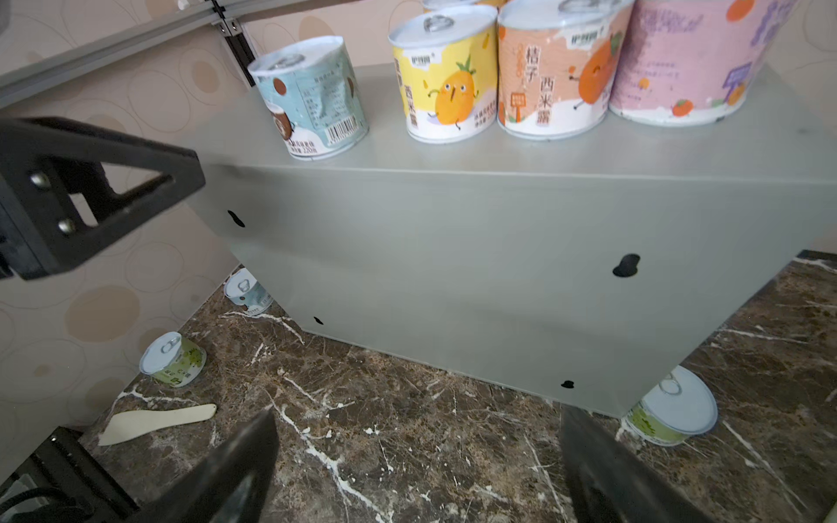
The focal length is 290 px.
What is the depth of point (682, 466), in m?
0.346
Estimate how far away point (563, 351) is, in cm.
31.0
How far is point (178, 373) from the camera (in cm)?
52.4
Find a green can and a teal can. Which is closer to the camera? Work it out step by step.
Green can: pixel (175, 360), depth ≈ 51.4 cm
Teal can: pixel (246, 292), depth ≈ 57.9 cm
Compare the depths: 51.4 < 57.9
Closer: green can
